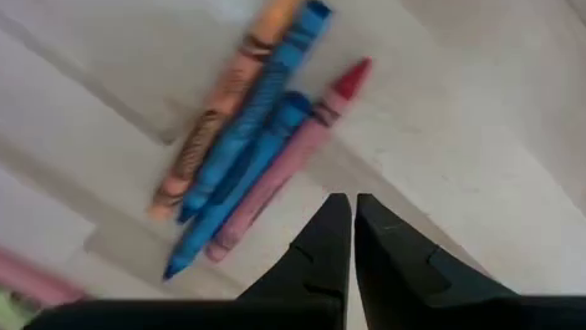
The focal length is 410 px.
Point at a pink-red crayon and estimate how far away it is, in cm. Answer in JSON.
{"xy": [312, 133], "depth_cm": 13.7}
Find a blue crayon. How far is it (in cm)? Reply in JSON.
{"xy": [293, 111], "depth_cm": 13.3}
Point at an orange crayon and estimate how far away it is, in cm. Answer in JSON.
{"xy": [265, 33], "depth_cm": 12.5}
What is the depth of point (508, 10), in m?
0.129
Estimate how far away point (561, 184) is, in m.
0.155
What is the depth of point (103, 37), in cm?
12.7
